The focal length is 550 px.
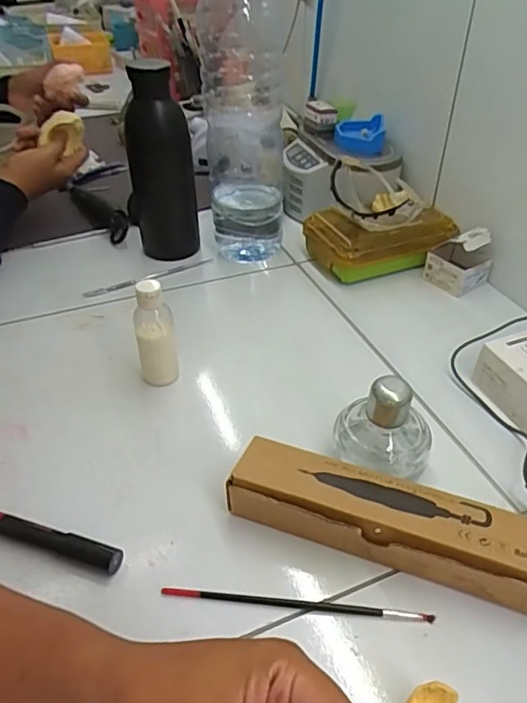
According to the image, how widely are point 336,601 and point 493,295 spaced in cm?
44.3

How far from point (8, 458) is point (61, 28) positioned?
1.267 meters

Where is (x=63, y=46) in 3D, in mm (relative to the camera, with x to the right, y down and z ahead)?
(-443, -678, 1295)

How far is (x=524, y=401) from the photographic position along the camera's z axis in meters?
0.453

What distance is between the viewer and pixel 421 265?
25.83 inches

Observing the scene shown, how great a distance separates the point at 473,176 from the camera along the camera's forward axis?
2.191 feet

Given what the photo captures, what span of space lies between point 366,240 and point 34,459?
1.347ft

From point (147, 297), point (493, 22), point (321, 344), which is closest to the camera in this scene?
point (147, 297)

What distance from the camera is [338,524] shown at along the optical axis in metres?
0.352

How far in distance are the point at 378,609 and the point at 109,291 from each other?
447 mm

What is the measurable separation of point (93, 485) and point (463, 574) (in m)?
0.272

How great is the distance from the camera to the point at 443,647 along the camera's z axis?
0.320m

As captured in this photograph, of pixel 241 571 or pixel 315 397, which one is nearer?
pixel 241 571

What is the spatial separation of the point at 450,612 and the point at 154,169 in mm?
586

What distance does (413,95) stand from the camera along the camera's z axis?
0.947 metres

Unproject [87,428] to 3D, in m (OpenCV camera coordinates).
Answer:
(-0.149, 0.067, 0.478)

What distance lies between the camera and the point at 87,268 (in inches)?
26.52

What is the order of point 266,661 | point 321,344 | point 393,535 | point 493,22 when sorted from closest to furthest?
point 266,661
point 393,535
point 493,22
point 321,344

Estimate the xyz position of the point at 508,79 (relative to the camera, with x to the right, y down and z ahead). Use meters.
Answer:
(0.271, -0.298, 0.604)

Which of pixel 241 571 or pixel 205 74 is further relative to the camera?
pixel 205 74

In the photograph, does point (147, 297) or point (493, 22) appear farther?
point (493, 22)

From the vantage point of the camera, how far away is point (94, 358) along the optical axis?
1.795 ft

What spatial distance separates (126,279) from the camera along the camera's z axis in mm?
644
